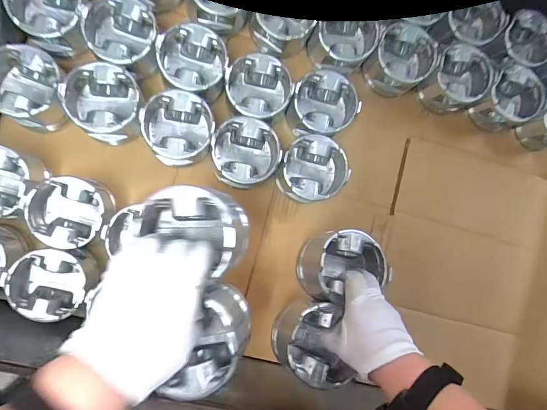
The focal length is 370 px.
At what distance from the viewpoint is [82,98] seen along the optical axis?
21.94 inches

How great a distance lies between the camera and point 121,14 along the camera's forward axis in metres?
0.544

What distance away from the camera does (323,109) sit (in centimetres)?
62.7

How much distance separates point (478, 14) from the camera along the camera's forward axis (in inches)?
27.40

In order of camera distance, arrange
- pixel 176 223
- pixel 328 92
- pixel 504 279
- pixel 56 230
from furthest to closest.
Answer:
pixel 504 279, pixel 328 92, pixel 56 230, pixel 176 223

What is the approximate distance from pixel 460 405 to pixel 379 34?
53.9cm

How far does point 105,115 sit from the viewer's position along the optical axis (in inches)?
20.47

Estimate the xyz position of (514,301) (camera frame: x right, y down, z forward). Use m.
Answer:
(0.517, 0.208, 0.800)

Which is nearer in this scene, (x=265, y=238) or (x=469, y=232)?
(x=265, y=238)

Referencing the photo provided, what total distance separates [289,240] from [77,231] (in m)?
0.331

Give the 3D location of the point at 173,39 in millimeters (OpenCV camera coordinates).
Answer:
(-155, -256, 576)

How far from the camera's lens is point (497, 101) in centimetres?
65.7

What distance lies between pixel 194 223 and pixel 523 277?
73.1 centimetres

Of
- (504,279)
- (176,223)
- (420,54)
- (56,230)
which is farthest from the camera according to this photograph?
(504,279)

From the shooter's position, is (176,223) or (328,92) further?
(328,92)

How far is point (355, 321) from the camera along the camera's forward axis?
0.425 m

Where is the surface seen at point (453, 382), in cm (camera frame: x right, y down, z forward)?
(17.5, 17.2, 35.9)

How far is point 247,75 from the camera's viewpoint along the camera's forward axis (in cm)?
59.9

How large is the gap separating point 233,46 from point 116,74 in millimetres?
215

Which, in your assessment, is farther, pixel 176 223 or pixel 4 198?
pixel 4 198

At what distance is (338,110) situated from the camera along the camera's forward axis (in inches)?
25.13

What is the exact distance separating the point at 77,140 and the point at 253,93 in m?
0.290

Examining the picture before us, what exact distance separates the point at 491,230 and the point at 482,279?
0.111 meters
